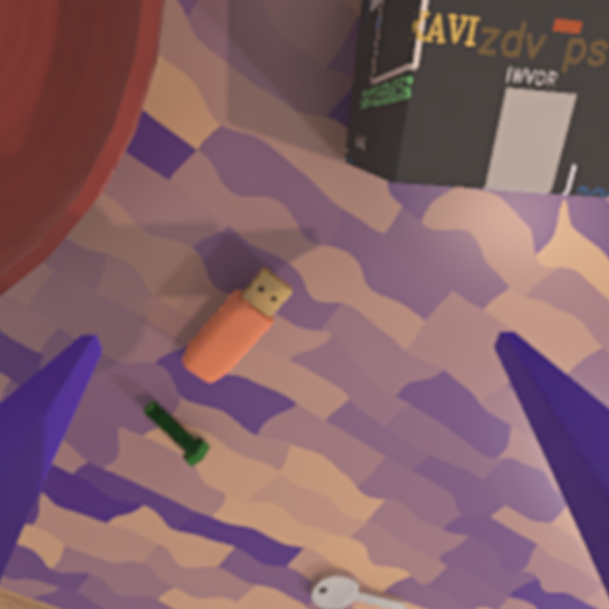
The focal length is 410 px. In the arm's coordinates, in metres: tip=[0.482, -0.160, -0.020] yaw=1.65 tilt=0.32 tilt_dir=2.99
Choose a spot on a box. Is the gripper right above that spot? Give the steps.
Box: at (566, 32)
Going straight down, the gripper lands at: (286, 268)
Error right in the image ≈ 0.049 m
Error up in the image ≈ 0.060 m
Image right, in the arm's axes = (cos(yaw), sin(yaw)) = (cos(1.65), sin(1.65)) = (-0.079, 0.997)
Image up, in the arm's axes = (-sin(yaw), cos(yaw)) = (-0.997, -0.079)
Move = error right × image right + error up × image up = 0.049 × (-0.079, 0.997) + 0.060 × (-0.997, -0.079) = (-0.064, 0.044) m
Goal = tip + move = (0.482, -0.160) + (-0.064, 0.044) = (0.418, -0.116) m
Length of the move = √((-0.064)² + 0.044²) = 0.078 m
Lined up (within 0.02 m)? 0.078 ≥ 0.02, so no
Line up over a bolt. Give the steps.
Bolt: at (179, 433)
Going straight down, the gripper lands at: (286, 268)
Error right in the image ≈ -0.041 m
Error up in the image ≈ -0.061 m
Image right, in the arm's axes = (cos(yaw), sin(yaw)) = (cos(1.65), sin(1.65)) = (-0.079, 0.997)
Image up, in the arm's axes = (-sin(yaw), cos(yaw)) = (-0.997, -0.079)
Move = error right × image right + error up × image up = -0.041 × (-0.079, 0.997) + (-0.061) × (-0.997, -0.079) = (0.064, -0.036) m
Goal = tip + move = (0.482, -0.160) + (0.064, -0.036) = (0.546, -0.196) m
Length of the move = √(0.064² + (-0.036)²) = 0.073 m
Lined up before moving (within 0.02 m)? 0.073 ≥ 0.02, so no
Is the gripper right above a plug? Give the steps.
Plug: at (235, 326)
Going straight down, the gripper lands at: (286, 268)
Error right in the image ≈ -0.018 m
Error up in the image ≈ -0.017 m
Image right, in the arm's axes = (cos(yaw), sin(yaw)) = (cos(1.65), sin(1.65)) = (-0.079, 0.997)
Image up, in the arm's axes = (-sin(yaw), cos(yaw)) = (-0.997, -0.079)
Move = error right × image right + error up × image up = -0.018 × (-0.079, 0.997) + (-0.017) × (-0.997, -0.079) = (0.018, -0.017) m
Goal = tip + move = (0.482, -0.160) + (0.018, -0.017) = (0.500, -0.177) m
Length of the move = √(0.018² + (-0.017)²) = 0.025 m
Lined up (within 0.02 m)? 0.025 ≥ 0.02, so no
